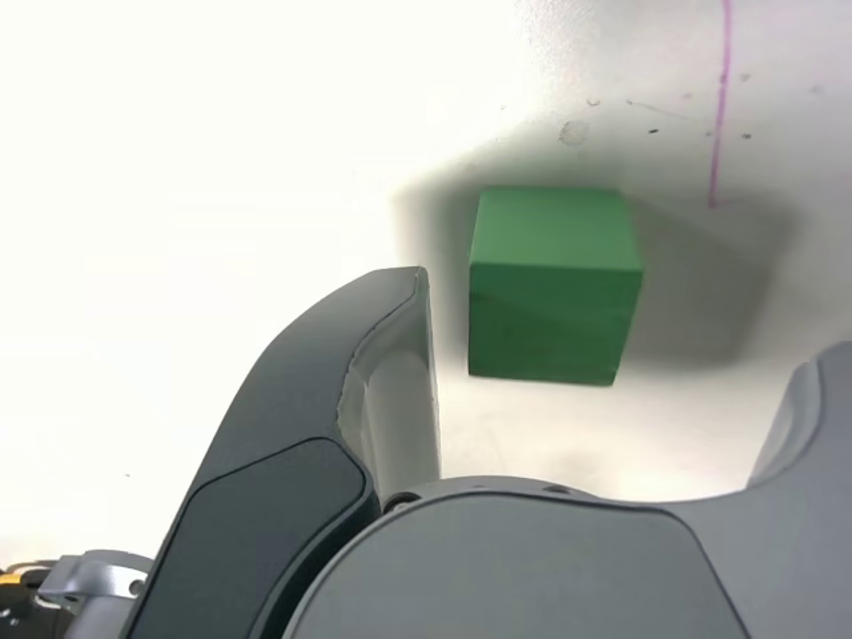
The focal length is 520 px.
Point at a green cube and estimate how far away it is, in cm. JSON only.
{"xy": [553, 288], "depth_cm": 12.0}
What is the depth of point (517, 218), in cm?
13.3
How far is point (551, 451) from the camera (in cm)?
22.9
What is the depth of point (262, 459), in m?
0.074
